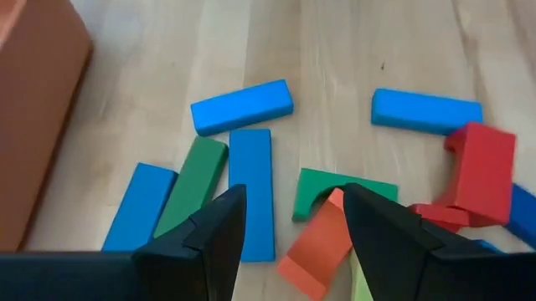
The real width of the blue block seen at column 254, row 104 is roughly 2.7 centimeters.
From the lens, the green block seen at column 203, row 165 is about 19.1 centimeters away.
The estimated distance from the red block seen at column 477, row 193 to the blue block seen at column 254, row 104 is 15.7 centimeters.
